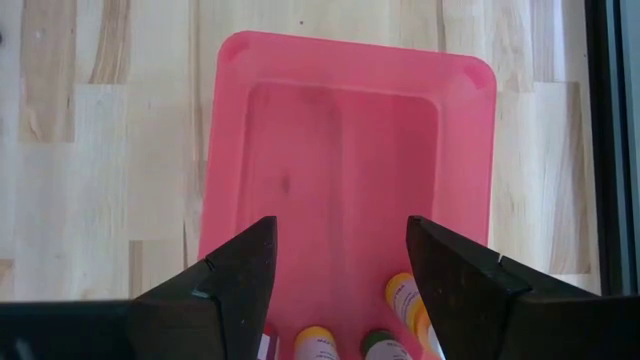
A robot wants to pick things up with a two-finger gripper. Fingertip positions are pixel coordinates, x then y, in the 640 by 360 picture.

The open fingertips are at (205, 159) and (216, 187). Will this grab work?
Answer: No

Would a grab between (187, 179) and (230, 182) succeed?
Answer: Yes

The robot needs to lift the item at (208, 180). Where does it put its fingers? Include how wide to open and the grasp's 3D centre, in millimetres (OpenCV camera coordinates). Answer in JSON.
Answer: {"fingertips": [[192, 180], [226, 184]], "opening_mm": 27, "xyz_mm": [-89, 1, 264]}

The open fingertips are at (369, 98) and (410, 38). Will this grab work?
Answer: Yes

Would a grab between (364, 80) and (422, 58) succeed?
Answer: No

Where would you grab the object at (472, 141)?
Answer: [[380, 97], [406, 41]]

